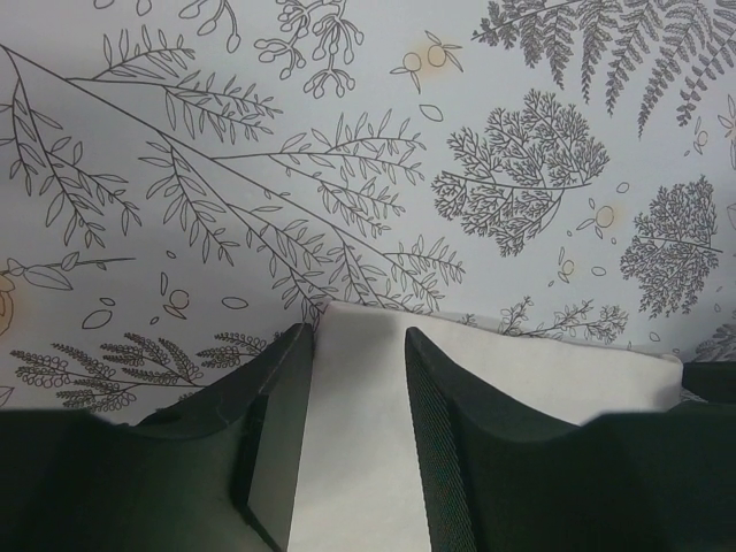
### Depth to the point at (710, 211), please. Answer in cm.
19.9cm

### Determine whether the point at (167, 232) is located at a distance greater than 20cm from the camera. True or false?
false

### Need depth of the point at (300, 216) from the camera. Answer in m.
0.143m

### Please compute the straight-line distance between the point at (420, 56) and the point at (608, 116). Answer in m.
0.081m

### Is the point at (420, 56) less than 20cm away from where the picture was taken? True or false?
true

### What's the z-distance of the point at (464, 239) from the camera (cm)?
16.4cm

